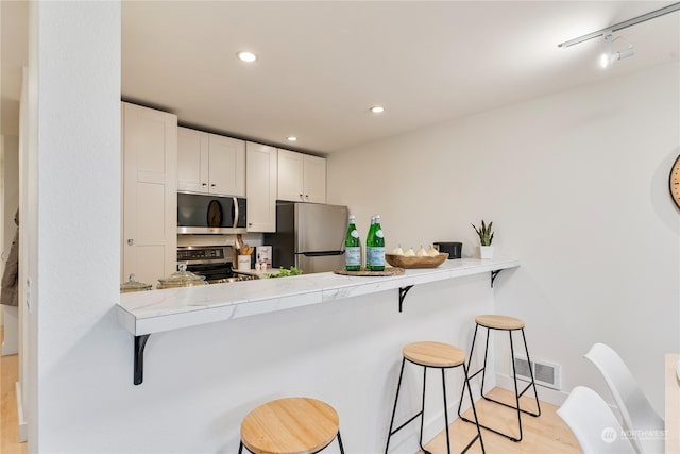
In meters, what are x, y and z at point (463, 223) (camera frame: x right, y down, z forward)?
(1.15, -0.03, 3.18)

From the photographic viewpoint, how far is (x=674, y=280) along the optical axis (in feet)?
7.11

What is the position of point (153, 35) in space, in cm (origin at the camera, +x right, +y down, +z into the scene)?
(-101, -104, 186)

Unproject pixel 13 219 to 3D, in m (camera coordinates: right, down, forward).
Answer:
(-3.72, -0.08, 3.91)

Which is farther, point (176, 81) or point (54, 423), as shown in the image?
point (176, 81)

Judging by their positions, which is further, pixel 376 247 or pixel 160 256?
pixel 160 256

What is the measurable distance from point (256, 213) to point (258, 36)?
2215 mm

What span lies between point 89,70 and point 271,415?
122cm

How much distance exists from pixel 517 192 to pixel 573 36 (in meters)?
1.24

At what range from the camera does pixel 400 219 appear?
3719 mm

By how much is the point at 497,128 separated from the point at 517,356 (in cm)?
194

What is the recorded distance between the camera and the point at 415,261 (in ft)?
6.66

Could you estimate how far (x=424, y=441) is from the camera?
2105 mm

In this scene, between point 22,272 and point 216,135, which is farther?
point 216,135

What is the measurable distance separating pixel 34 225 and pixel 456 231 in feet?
9.79

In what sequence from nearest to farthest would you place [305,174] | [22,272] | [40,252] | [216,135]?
1. [40,252]
2. [22,272]
3. [216,135]
4. [305,174]

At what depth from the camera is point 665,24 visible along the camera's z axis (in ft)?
6.00

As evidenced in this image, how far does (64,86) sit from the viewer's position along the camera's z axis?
0.96 m

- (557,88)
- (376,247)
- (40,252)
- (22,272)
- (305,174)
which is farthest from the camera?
(305,174)

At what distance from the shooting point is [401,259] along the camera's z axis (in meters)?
2.02

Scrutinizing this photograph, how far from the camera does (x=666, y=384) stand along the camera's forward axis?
4.28 feet

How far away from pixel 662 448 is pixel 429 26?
208 cm

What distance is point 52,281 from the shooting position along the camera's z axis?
0.95 metres
